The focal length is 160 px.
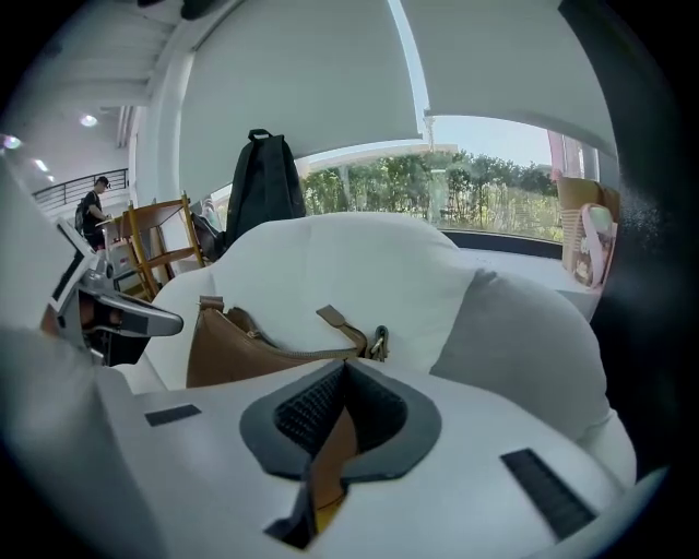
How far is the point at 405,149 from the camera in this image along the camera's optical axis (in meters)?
0.498

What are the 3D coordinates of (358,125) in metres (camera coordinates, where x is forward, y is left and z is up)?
(0.444, -0.033, 0.505)

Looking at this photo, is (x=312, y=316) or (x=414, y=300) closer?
(x=414, y=300)

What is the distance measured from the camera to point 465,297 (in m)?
0.165

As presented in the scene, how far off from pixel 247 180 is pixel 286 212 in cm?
24.1

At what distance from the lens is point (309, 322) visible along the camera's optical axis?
21.7cm

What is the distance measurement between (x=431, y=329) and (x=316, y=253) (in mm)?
187

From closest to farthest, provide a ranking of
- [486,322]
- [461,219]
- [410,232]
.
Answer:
[486,322] → [410,232] → [461,219]

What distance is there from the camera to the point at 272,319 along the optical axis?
0.235 meters

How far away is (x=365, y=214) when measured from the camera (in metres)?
0.237

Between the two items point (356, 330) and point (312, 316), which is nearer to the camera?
point (356, 330)

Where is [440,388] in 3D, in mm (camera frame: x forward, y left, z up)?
(66, -45, -57)

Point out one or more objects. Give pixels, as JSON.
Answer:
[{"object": "grey cushion", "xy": [525, 339]}]

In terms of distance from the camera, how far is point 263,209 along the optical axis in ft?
1.656

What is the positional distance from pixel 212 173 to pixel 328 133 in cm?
78.2

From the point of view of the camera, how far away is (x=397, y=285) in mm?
188

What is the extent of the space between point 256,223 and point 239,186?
7.32 inches

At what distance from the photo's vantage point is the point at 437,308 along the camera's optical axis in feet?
0.559
